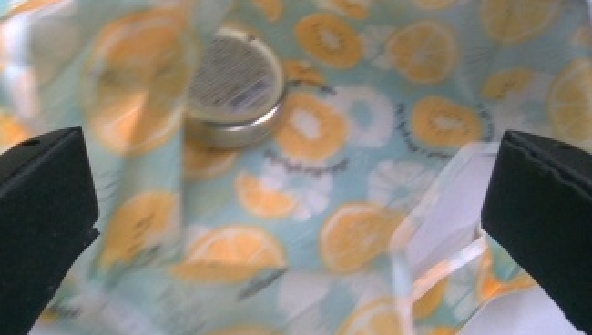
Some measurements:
Question: Give me the depth of the tin at (235, 88). [centimeters] Roughly is fine. Number only.
Answer: 20

Question: Along the viewing direction, how far away is the spot at (354, 15), in centimeters? Roughly is fine. Number only.
Answer: 29

Question: The spot at (478, 319): more than 50cm from the lens or not? Answer yes or no.
Answer: No

Question: Say the depth of the spot at (175, 277). [centimeters] Roughly is fine. Number only.
Answer: 13

Question: Range to the spot at (485, 97), in centimeters? Roughly is fine. Number only.
Answer: 27

Question: between the spot at (398, 210) and the spot at (152, 64) which is further from camera
Answer: spot at (398, 210)

Question: If I'm looking through this camera, how far away is the spot at (414, 30), in centimeters? Roughly is fine. Number only.
Answer: 29

